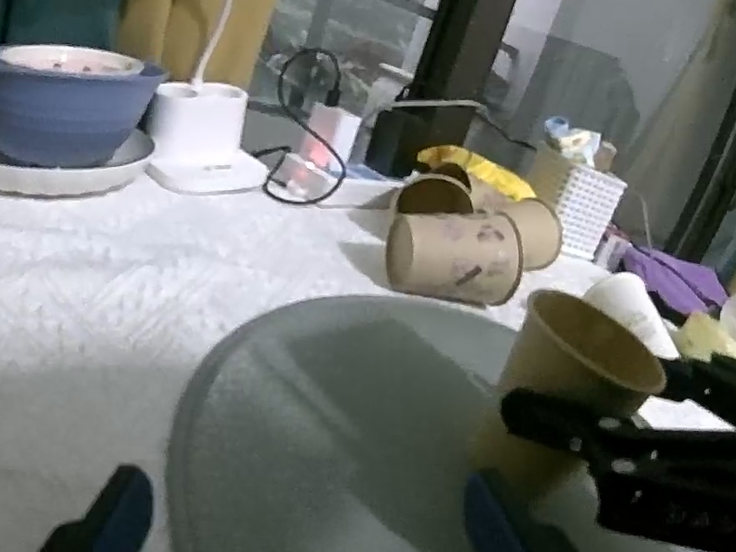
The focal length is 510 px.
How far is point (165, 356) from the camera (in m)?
0.23
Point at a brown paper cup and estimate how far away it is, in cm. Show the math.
Position in the image: (462, 258)
Edge pixels: (454, 215), (454, 299)
Size in the image = 299 - 215 = 84 px
Physical size: about 5.9 cm
Depth = focal length * physical size / size in the image = 510 * 5.9 / 84 = 35.8 cm
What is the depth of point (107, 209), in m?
0.33
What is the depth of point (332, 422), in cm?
22.2
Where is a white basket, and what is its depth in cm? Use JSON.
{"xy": [582, 194], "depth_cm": 52.9}
